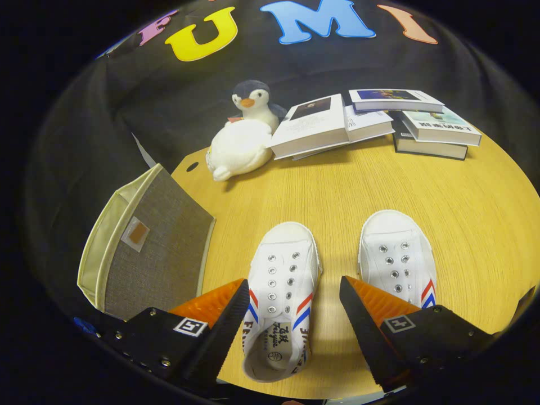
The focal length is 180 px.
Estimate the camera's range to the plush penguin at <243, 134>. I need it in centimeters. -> 39.0 centimetres.
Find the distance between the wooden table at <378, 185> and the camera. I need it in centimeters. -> 26.7 centimetres.
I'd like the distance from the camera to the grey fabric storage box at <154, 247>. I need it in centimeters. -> 21.3 centimetres.
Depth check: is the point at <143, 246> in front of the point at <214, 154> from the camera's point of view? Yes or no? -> Yes.
